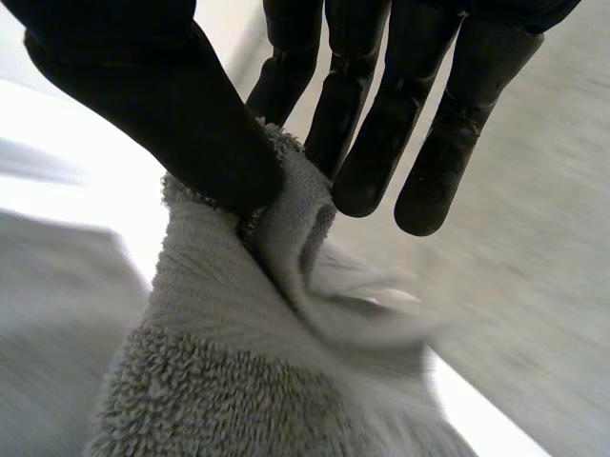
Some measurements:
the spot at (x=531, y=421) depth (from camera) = 48.6 cm
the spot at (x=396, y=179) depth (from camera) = 62.5 cm
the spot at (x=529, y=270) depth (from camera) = 50.5 cm
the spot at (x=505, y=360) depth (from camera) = 51.0 cm
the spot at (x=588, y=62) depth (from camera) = 49.1 cm
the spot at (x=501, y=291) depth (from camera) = 52.1 cm
